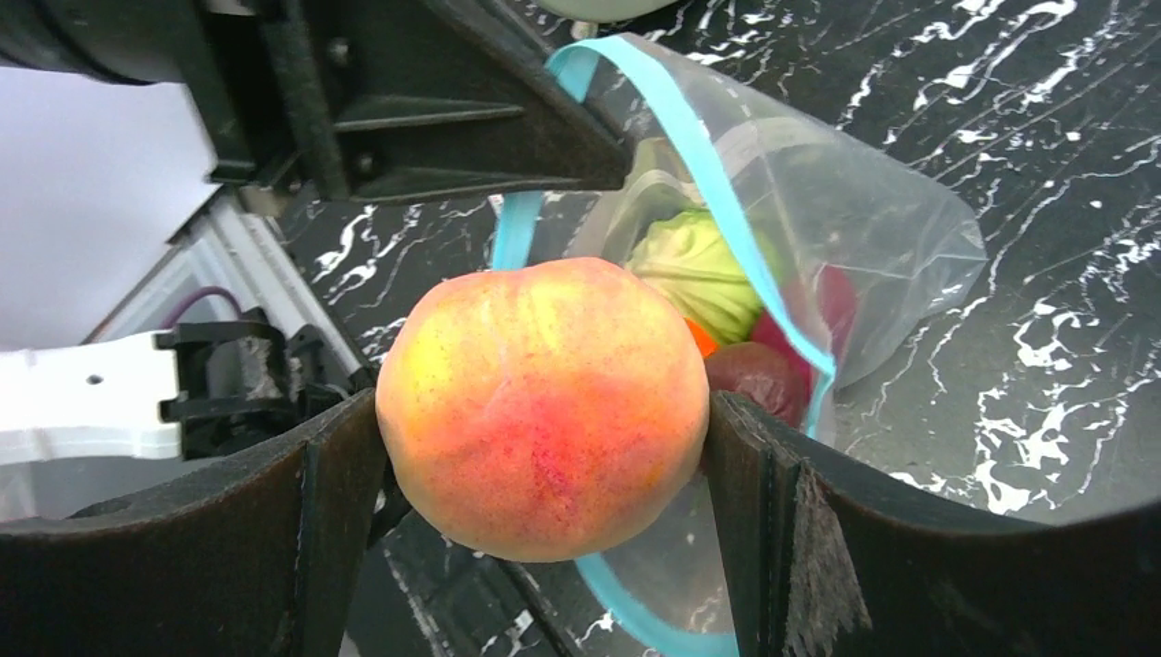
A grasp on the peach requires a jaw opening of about 0.070 meters.
